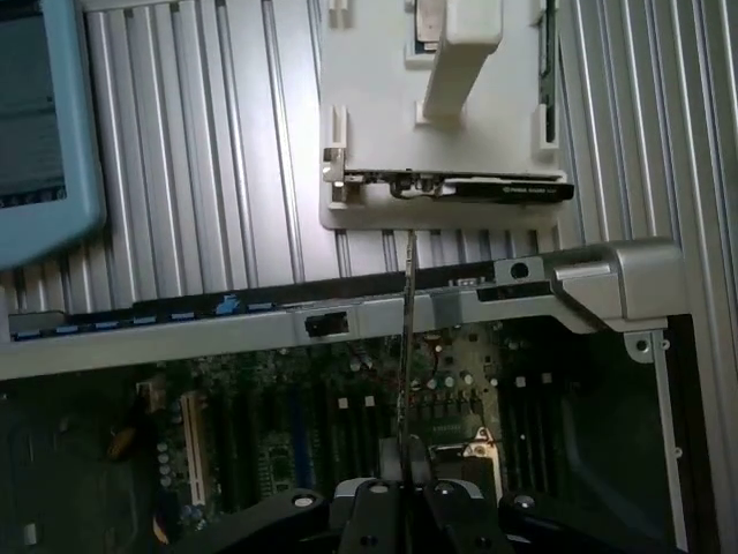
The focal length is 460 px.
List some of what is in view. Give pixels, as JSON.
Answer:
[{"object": "ram", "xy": [407, 335]}]

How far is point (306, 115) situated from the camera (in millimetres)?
384

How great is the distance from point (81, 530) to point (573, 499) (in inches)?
13.64

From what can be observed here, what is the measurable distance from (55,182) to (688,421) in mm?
442

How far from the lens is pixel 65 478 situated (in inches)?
10.63

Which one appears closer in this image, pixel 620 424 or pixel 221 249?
pixel 620 424

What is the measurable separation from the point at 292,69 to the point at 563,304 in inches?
11.74

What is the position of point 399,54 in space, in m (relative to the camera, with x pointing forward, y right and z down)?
(0.377, 0.026, -0.190)

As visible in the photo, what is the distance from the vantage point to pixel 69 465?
0.900 ft

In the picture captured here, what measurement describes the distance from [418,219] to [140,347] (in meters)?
0.236

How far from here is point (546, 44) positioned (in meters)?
0.359

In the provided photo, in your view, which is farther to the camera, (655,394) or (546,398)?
(546,398)

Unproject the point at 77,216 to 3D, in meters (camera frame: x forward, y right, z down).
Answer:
(0.347, -0.224, -0.051)

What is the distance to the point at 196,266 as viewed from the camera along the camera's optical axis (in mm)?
381

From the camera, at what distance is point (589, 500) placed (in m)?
0.327

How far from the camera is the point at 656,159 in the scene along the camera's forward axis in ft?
1.246

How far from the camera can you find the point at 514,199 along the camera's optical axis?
309 millimetres

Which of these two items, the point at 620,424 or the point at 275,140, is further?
the point at 275,140
